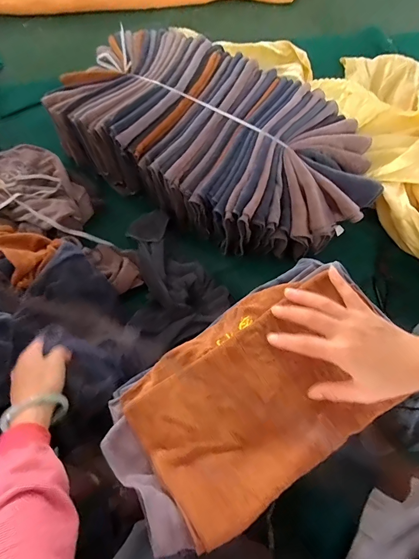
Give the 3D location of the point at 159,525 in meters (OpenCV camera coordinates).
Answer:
(-0.045, 0.219, 0.302)

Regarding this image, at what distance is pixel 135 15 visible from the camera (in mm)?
1036

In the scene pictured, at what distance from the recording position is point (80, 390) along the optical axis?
1.520 feet

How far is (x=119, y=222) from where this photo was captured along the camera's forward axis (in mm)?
784

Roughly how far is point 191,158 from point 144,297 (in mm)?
290

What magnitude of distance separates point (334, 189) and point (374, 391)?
1.367ft

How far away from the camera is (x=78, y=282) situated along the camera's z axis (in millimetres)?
578

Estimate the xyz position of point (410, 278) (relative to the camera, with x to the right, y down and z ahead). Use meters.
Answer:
(0.438, -0.002, 0.738)

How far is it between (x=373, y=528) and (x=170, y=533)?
34.2 cm

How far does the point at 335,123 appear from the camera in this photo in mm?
688

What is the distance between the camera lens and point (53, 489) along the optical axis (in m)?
0.298

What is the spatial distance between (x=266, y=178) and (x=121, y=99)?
1.071 ft

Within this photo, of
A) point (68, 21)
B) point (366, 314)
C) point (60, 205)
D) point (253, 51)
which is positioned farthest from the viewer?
point (68, 21)

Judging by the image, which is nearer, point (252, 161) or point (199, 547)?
point (199, 547)

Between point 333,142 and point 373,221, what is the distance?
0.209 metres

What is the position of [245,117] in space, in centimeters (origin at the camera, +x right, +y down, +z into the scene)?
(7.1, -31.9, 66.7)

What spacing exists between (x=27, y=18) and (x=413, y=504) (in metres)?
1.486

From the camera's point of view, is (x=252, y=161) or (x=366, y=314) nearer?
(x=366, y=314)

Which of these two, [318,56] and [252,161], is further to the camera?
[318,56]

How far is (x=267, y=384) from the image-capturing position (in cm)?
37.2

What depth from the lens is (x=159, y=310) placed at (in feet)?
2.212

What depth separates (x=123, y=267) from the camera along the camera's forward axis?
27.28 inches

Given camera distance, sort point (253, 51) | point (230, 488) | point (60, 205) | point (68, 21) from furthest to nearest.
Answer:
point (68, 21) > point (253, 51) > point (60, 205) > point (230, 488)
